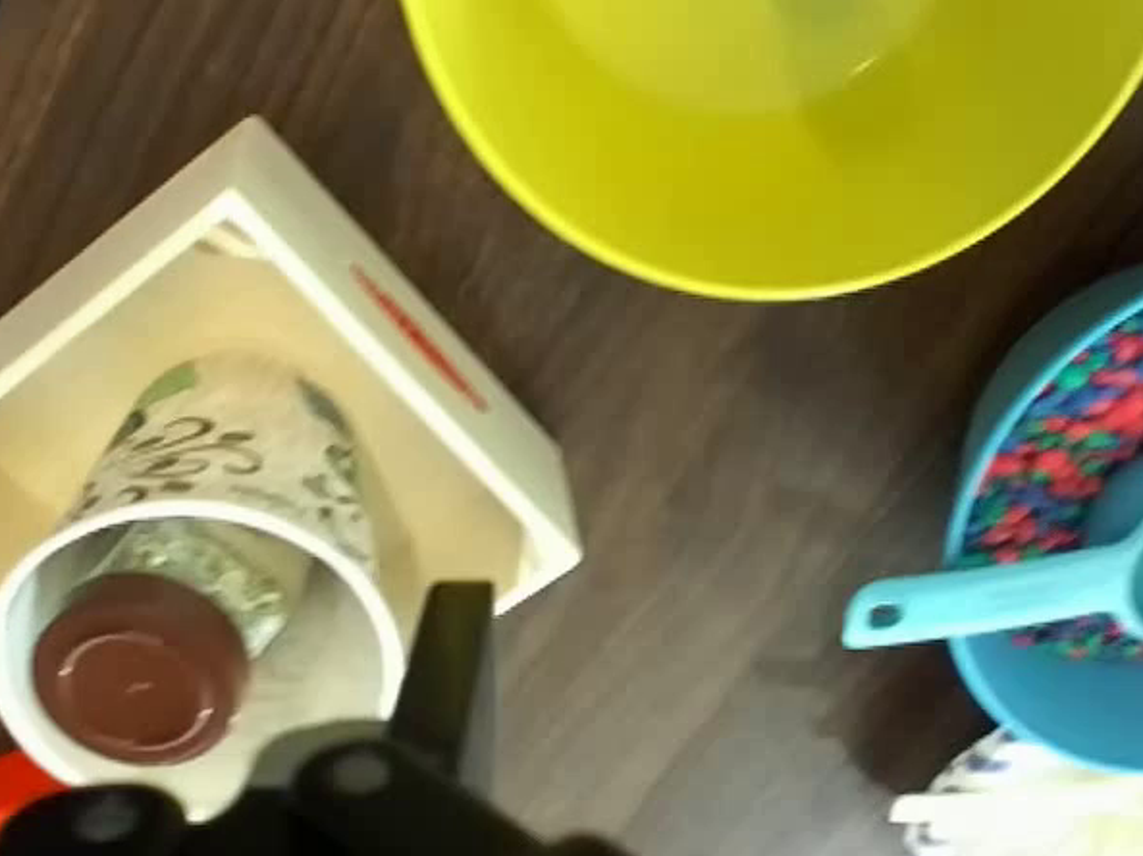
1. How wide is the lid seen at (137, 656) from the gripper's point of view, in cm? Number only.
4.2
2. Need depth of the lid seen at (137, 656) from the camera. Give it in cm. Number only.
29.6
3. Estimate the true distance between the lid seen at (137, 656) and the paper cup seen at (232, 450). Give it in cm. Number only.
5.5
